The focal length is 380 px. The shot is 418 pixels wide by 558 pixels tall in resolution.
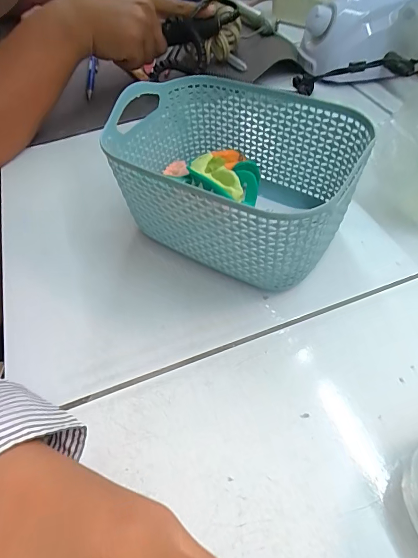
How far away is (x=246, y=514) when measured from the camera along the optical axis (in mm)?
186

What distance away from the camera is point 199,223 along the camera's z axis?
0.235 metres

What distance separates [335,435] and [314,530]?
0.155ft

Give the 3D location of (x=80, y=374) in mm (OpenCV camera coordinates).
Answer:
(-82, 61, 240)

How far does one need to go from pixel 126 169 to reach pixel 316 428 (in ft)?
0.624

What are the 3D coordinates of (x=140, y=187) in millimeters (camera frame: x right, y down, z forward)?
(-44, -59, 243)

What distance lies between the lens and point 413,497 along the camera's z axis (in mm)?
181

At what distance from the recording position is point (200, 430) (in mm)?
212

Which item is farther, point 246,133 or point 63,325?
point 246,133

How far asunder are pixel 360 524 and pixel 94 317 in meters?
0.198

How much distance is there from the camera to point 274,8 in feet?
1.763

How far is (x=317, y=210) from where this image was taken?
0.197 m

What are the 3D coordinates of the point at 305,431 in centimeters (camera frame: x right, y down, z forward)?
(5.3, 8.4, 20.8)

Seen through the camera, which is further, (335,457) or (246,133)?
(246,133)

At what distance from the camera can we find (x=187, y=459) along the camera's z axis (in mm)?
204

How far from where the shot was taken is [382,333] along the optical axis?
0.240 m

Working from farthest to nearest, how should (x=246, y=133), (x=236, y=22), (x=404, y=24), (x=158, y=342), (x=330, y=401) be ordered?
1. (x=236, y=22)
2. (x=404, y=24)
3. (x=246, y=133)
4. (x=158, y=342)
5. (x=330, y=401)

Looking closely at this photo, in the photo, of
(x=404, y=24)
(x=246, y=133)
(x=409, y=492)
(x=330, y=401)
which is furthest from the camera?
(x=404, y=24)

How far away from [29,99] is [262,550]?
0.409 m

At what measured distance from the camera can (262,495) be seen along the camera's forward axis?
190 millimetres

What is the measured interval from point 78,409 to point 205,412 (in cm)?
7.7

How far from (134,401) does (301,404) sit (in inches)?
3.88

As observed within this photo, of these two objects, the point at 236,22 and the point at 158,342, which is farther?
the point at 236,22
